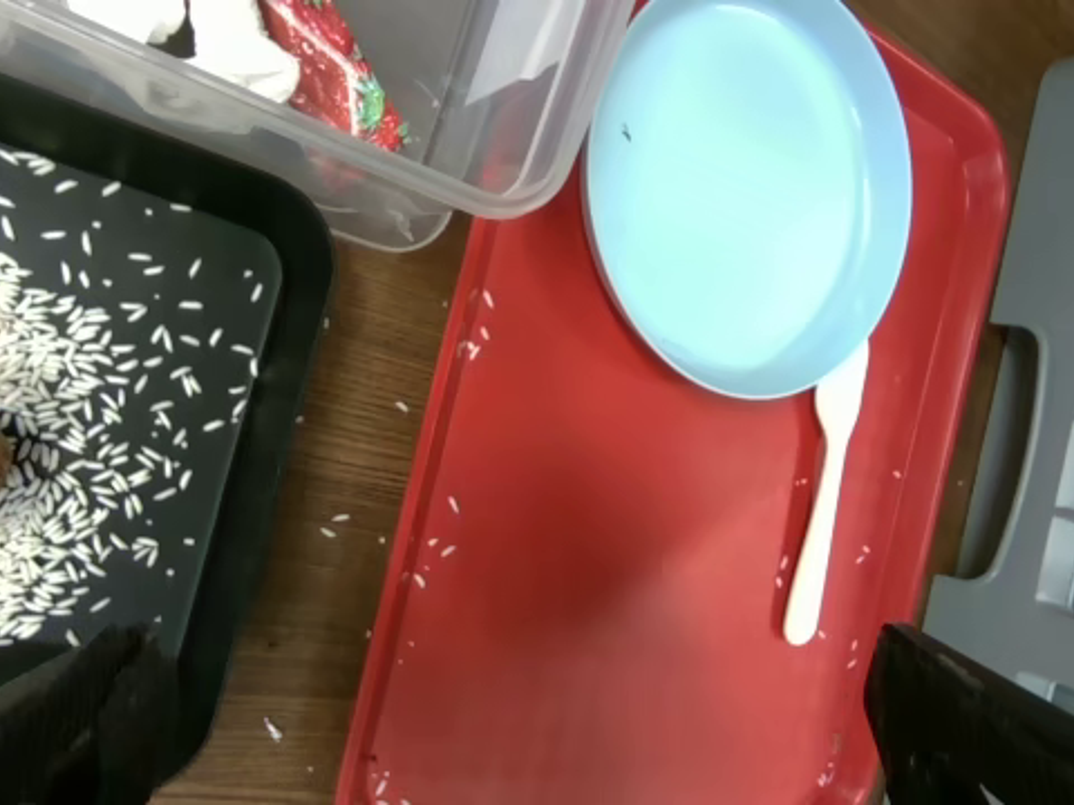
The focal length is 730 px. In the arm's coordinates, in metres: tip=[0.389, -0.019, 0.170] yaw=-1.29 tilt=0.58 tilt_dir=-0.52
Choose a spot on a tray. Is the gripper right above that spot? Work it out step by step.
Tray: pixel (587, 674)
Spot straight below the gripper: (299, 466)
Error right in the picture ~ 0.122 m
Error up in the picture ~ -0.100 m
Picture right, in the arm's axes = (cos(yaw), sin(yaw)) = (cos(-1.29), sin(-1.29)) = (0.277, -0.961)
Picture up, in the arm's axes = (-sin(yaw), cos(yaw)) = (0.961, 0.277)
Move = error right * picture right + error up * picture up = 0.122 * (0.277, -0.961) + (-0.100) * (0.961, 0.277) = (-0.062, -0.145) m
Goal = tip + move = (0.389, -0.019) + (-0.062, -0.145) = (0.327, -0.164) m
Distance to move = sqrt((-0.062)**2 + (-0.145)**2) = 0.158 m
Lined up (within 0.02 m)? 0.158 >= 0.02, so no
